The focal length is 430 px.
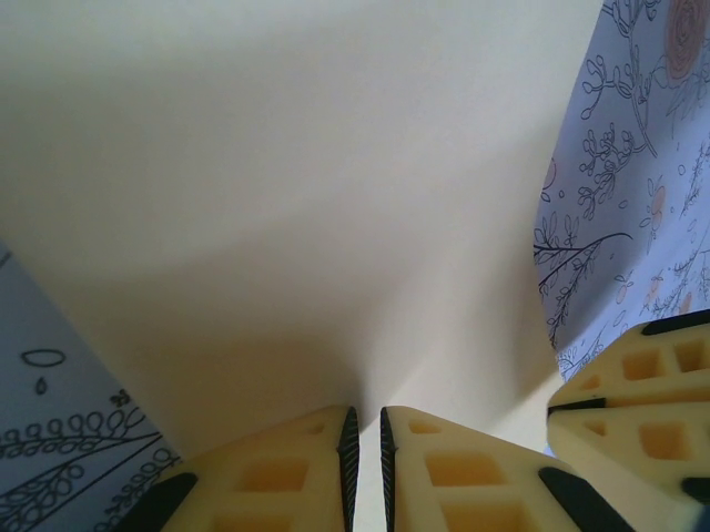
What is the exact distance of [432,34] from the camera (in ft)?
0.264

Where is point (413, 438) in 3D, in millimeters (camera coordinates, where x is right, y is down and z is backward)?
(9, 29, -73)

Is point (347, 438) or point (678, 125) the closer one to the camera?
point (347, 438)

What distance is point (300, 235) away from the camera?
0.073 meters

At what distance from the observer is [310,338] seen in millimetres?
80

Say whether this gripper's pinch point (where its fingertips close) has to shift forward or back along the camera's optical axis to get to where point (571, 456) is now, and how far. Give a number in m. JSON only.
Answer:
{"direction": "forward", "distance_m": 0.024}

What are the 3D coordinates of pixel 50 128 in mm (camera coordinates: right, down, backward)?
(-36, -16, -49)

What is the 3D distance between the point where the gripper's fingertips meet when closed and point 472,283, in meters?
0.043

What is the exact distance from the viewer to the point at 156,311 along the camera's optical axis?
0.204ft

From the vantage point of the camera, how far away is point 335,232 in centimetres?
7.8

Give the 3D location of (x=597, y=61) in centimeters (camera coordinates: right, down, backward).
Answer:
(6.9, -5.9, -12.3)

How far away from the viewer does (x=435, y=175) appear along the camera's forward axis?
0.090 m

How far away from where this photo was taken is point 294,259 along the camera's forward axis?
7.4cm

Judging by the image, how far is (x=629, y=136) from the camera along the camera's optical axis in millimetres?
148

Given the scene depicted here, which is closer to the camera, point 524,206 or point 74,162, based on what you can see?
point 74,162

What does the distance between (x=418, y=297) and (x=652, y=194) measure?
137 mm

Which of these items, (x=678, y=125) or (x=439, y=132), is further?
(x=678, y=125)

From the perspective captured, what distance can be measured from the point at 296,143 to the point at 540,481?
2.44 inches

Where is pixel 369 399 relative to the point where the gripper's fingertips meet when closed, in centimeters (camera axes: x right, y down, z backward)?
(0.1, -0.5, -0.1)

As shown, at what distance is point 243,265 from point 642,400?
0.108 metres

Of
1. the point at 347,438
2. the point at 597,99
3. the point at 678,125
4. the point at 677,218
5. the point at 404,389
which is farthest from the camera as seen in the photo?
the point at 677,218

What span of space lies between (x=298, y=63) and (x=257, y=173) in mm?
18

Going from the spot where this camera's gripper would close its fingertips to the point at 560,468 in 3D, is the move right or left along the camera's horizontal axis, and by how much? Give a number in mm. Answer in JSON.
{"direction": "right", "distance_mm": 28}

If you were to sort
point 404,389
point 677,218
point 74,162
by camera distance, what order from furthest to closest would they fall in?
point 677,218
point 404,389
point 74,162

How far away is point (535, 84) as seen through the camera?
105 mm

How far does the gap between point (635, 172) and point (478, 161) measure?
97mm

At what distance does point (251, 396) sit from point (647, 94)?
163mm
